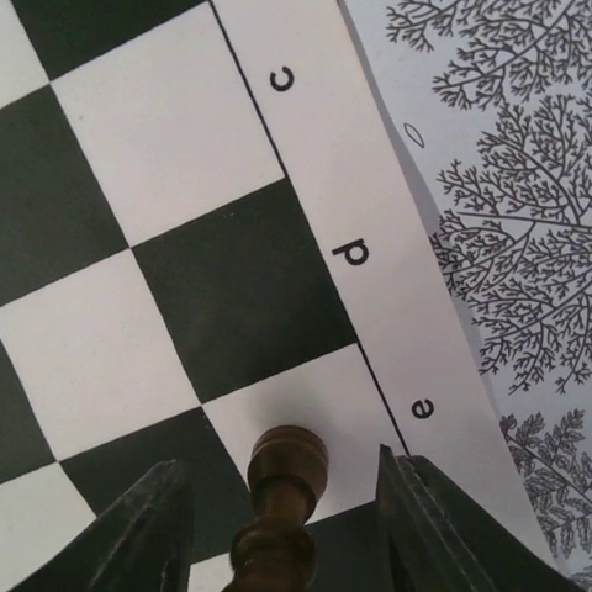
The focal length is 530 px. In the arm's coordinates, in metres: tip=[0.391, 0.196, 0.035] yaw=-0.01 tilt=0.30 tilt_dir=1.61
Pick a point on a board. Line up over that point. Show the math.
Board: pixel (99, 274)
Spot straight below the gripper: (295, 488)
Gap right in the picture ≈ -0.042 m
Gap up in the picture ≈ 0.037 m
Picture right, in the arm's axes = (cos(yaw), sin(yaw)) = (cos(-0.01), sin(-0.01)) = (1.000, -0.010)
Picture up, in the arm's axes = (-sin(yaw), cos(yaw)) = (0.010, 1.000)
Move = gap right × picture right + gap up × picture up = -0.042 × (1.000, -0.010) + 0.037 × (0.010, 1.000) = (-0.042, 0.037) m
New position = tip + move = (0.391, 0.196) + (-0.042, 0.037) = (0.349, 0.233) m
Distance to move = √((-0.042)² + 0.037²) = 0.056 m
Lined up before the move (within 0.02 m)? 0.056 ≥ 0.02, so no
